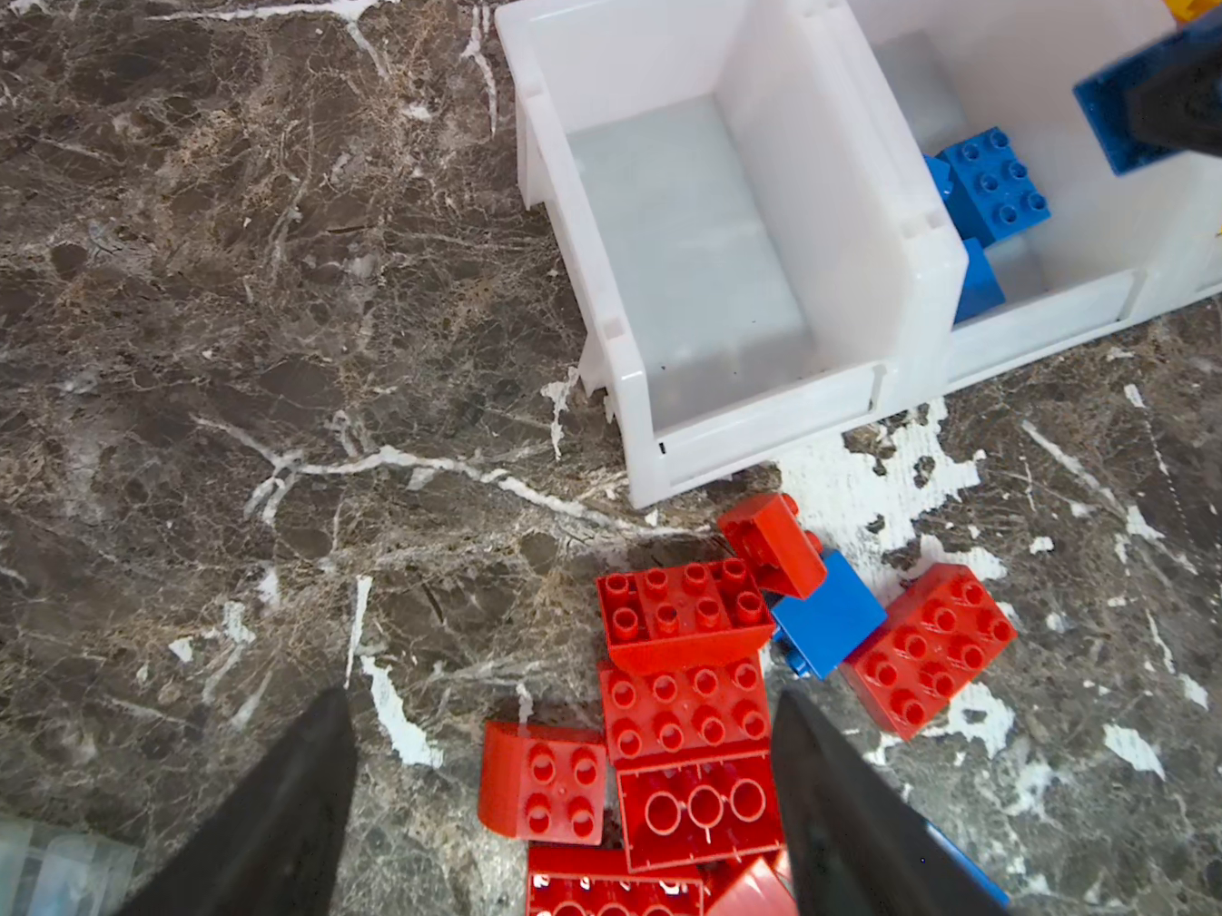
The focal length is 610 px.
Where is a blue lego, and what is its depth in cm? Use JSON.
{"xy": [825, 624], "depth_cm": 24.6}
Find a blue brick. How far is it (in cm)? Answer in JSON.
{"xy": [982, 295], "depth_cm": 27.5}
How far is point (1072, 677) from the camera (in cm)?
26.1
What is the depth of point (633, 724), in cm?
23.0
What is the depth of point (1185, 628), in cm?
26.7
